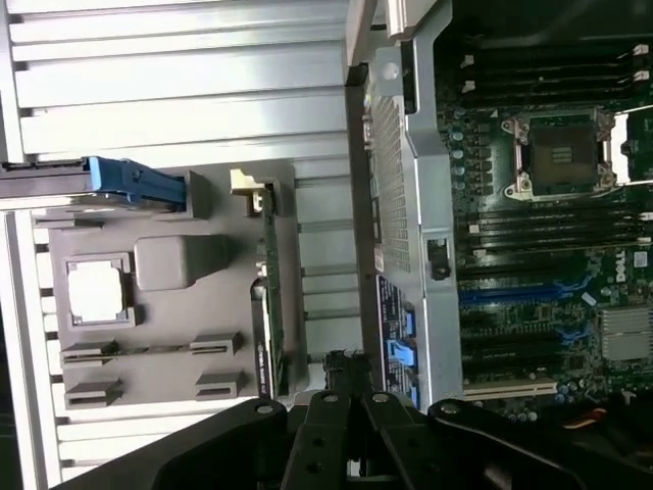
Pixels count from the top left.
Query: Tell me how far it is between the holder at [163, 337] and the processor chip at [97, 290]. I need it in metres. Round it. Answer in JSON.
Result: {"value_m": 0.07}
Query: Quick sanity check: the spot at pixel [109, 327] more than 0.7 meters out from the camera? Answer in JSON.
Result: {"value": false}
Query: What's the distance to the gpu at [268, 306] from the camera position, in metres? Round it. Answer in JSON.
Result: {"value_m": 0.28}
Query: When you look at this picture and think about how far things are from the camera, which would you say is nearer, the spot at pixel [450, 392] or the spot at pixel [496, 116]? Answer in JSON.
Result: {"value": "spot at pixel [450, 392]"}
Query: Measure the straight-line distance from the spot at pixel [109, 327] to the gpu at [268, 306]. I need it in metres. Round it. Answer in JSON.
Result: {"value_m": 0.16}
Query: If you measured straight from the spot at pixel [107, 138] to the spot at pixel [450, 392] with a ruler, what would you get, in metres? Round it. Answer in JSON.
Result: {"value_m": 0.34}
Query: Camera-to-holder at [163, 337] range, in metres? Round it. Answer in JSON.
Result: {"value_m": 0.36}
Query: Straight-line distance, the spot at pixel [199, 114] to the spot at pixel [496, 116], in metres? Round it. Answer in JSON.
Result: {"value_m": 0.26}
